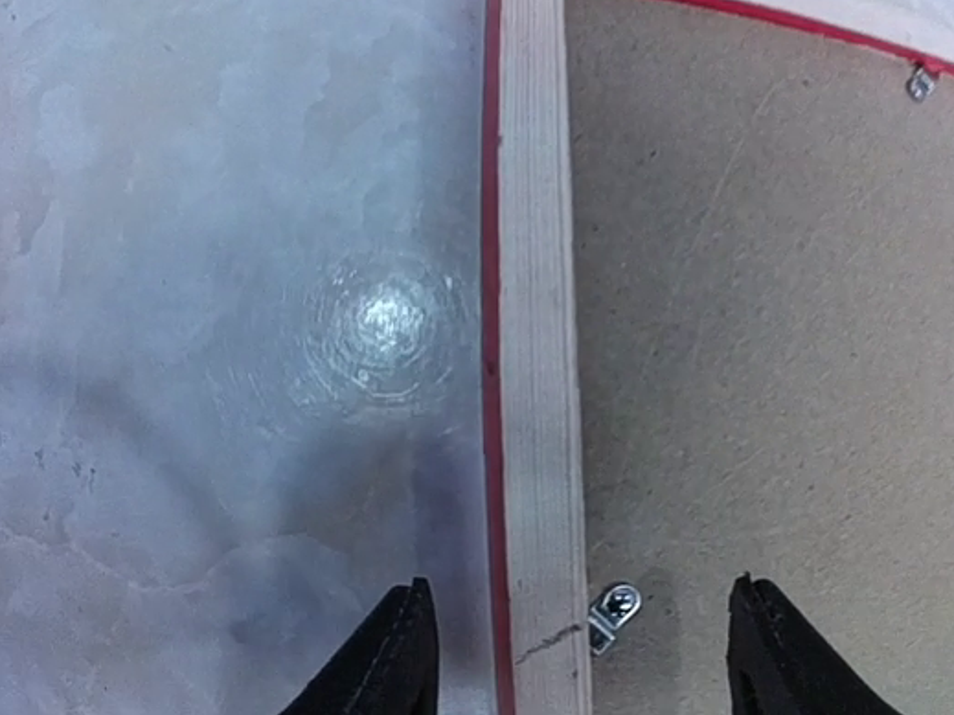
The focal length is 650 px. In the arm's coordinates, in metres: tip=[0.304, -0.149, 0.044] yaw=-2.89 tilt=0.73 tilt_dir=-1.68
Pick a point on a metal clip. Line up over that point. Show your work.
Metal clip: pixel (618, 603)
Going straight down, the gripper lands at: (552, 590)
Error right in the picture ≈ 0.017 m
Error up in the picture ≈ -0.006 m
Picture right, in the arm's axes = (cos(yaw), sin(yaw)) = (cos(-2.89), sin(-2.89)) = (-0.969, -0.249)
Picture up, in the arm's axes = (-sin(yaw), cos(yaw)) = (0.249, -0.969)
Move = error right * picture right + error up * picture up = 0.017 * (-0.969, -0.249) + (-0.006) * (0.249, -0.969) = (-0.018, 0.002) m
New position = tip + move = (0.304, -0.149) + (-0.018, 0.002) = (0.286, -0.147) m
Length of the move = sqrt((-0.018)^2 + 0.002^2) = 0.018 m
Lined up before the move (within 0.02 m)? 0.018 < 0.02, so yes
